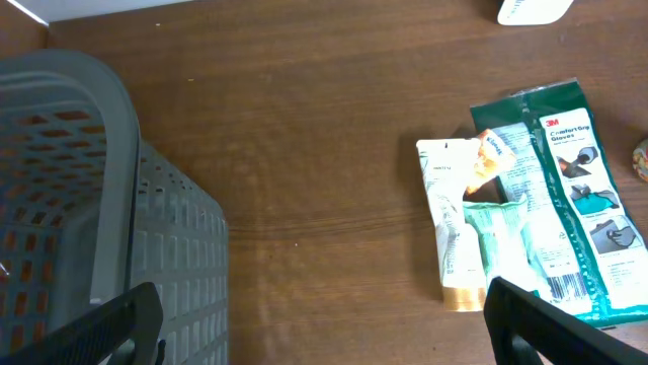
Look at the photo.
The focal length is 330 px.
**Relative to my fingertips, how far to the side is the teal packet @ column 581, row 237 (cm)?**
It comes to 30.7 cm to the right.

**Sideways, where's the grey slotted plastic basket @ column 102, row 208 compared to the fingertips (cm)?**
11.7 cm to the left or so.

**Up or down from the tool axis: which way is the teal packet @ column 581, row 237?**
You'd move down.

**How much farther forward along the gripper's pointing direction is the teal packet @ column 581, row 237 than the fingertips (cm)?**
25.1 cm or so.

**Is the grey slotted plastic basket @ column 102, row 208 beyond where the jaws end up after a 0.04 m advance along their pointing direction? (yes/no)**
Yes

